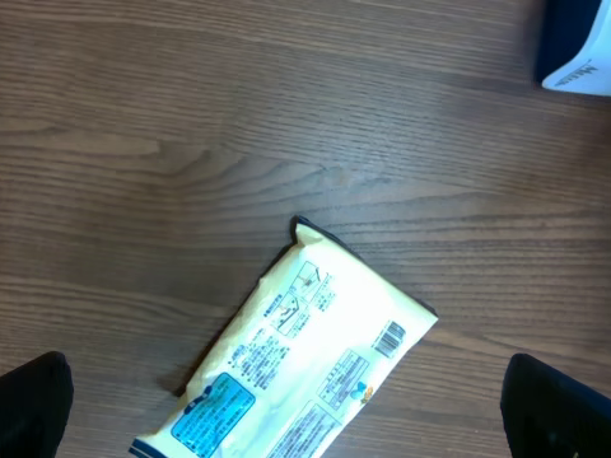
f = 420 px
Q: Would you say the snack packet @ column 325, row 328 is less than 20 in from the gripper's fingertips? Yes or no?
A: Yes.
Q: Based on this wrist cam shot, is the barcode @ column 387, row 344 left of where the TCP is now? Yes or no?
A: No.
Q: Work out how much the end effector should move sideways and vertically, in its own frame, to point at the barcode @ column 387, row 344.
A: Right by 3.2 in, down by 5.5 in.
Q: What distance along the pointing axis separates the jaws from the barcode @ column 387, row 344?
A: 6.7 in.
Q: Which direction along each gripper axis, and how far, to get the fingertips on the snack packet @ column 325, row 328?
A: Right by 1.4 in, down by 5.3 in, forward by 7.2 in.
